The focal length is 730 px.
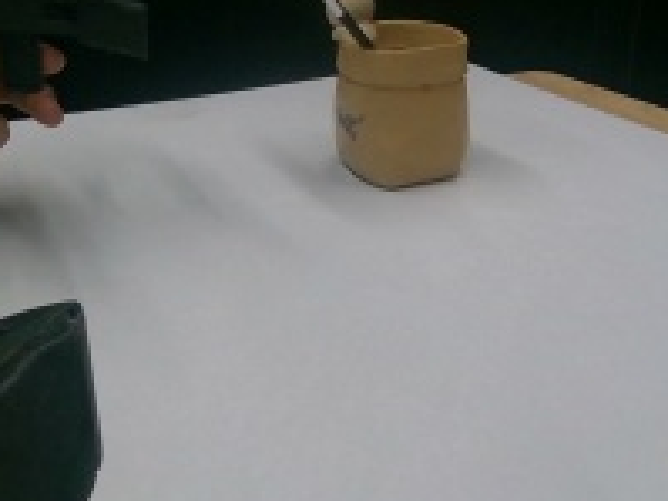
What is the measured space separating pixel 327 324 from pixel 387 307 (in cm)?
2.7

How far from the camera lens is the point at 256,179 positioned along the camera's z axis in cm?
43.2

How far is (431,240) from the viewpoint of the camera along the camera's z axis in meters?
0.354

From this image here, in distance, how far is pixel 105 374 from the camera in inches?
10.49

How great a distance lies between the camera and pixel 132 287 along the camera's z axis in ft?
1.063

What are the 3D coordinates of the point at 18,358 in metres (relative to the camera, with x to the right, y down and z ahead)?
(-0.032, 0.011, 0.077)

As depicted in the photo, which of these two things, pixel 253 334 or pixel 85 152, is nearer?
pixel 253 334

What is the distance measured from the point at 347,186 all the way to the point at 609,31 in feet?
4.071

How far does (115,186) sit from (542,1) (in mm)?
1152

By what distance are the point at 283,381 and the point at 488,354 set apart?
76mm

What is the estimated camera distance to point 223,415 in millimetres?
244

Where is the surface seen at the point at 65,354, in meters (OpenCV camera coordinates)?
(-0.030, 0.012, 0.083)

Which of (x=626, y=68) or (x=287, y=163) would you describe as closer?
(x=287, y=163)

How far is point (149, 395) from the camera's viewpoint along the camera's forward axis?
0.839 feet

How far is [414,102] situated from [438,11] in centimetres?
96.4

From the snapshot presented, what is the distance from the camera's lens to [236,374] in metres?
0.263

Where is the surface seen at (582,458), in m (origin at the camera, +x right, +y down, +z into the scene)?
(0.076, 0.064, 0.217)

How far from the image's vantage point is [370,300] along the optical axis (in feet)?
1.000

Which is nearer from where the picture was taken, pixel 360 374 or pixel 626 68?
pixel 360 374

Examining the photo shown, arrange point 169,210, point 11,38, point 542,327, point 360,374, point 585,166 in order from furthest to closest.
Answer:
point 585,166 > point 169,210 > point 11,38 > point 542,327 > point 360,374

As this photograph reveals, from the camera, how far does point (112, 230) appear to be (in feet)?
1.234

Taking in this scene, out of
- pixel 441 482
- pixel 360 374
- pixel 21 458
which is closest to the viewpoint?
pixel 21 458

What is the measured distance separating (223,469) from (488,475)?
0.080 m
